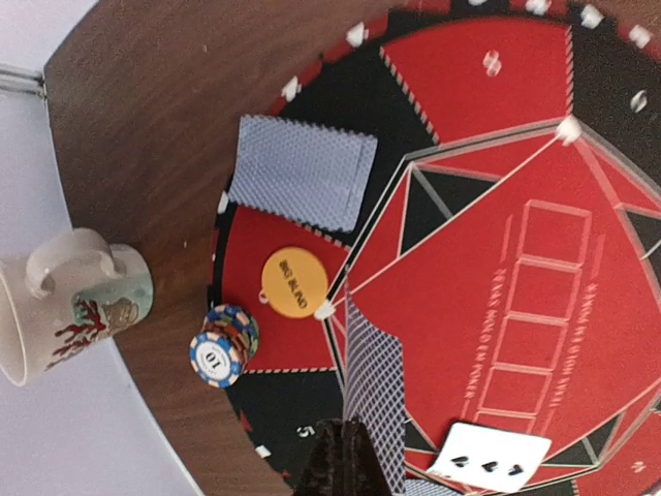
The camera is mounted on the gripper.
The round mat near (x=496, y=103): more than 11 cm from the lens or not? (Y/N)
Y.
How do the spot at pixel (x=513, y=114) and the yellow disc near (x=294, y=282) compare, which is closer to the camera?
The spot at pixel (x=513, y=114).
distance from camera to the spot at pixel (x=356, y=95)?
About 20.9 cm.
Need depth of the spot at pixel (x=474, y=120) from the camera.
About 19.4 cm.
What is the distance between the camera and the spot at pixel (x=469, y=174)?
About 20.0 cm.
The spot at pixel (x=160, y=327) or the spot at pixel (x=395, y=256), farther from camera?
The spot at pixel (x=160, y=327).
